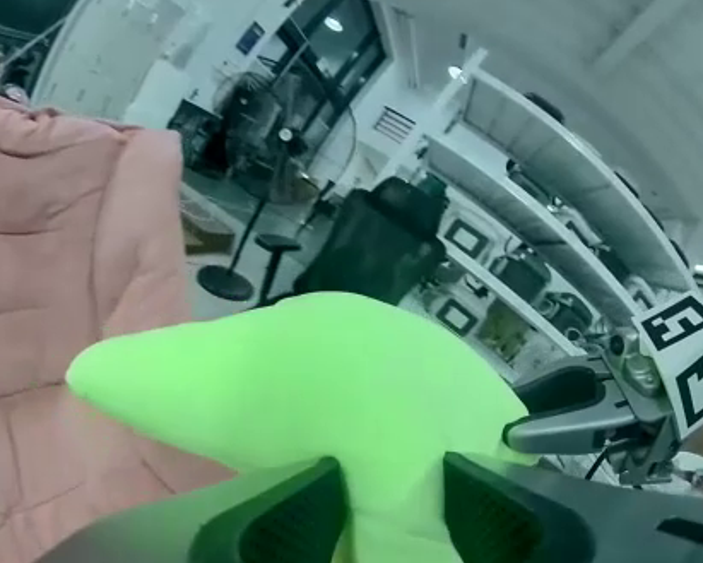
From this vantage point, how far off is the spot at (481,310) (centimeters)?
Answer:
Roughly 131.0 cm from the viewpoint.
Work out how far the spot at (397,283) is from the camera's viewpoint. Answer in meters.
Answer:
Roughly 1.126 m from the viewpoint.
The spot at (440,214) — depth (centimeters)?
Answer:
Approximately 108.2 cm.
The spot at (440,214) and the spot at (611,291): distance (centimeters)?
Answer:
It's about 105.1 cm.
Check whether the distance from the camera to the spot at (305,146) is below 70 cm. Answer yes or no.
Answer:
no
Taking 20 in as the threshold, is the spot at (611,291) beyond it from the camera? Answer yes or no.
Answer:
yes
